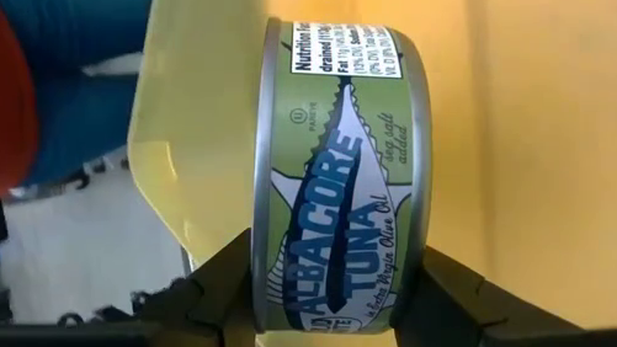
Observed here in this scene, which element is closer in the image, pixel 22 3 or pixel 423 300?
pixel 423 300

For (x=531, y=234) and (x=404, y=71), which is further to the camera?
(x=531, y=234)

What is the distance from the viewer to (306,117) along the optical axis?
0.244 ft

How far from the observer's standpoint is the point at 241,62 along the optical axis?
0.612 ft

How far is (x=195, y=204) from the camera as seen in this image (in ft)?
0.55

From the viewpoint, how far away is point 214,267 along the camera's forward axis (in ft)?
0.26

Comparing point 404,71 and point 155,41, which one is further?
point 155,41

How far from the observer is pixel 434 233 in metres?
0.16

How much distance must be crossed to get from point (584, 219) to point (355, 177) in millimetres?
98

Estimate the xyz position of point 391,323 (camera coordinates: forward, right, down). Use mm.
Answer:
(88, 18, 33)

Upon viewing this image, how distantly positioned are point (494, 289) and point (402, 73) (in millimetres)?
44

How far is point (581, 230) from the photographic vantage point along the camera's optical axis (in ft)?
0.43

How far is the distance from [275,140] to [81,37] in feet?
2.16

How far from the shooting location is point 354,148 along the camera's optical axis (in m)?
0.07

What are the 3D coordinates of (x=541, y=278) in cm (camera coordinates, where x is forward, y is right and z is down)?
(14.1, 8.0, 3.6)

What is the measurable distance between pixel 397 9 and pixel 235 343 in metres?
0.14

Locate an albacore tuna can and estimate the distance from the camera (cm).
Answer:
(339,176), 7.4 cm

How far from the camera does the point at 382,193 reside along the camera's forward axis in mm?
76
